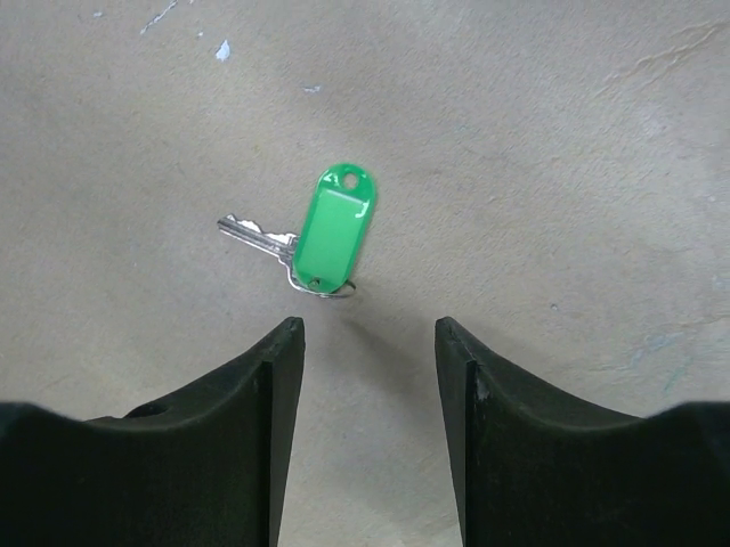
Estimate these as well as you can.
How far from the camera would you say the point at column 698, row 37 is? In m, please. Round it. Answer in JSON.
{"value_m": 0.14}

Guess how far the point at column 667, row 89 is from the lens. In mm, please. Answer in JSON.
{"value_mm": 144}

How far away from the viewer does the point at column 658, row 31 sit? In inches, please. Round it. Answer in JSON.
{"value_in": 6}

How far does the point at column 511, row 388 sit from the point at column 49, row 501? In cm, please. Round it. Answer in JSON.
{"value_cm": 7}

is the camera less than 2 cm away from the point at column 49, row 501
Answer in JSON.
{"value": false}

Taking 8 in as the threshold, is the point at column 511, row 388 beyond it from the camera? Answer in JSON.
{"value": false}

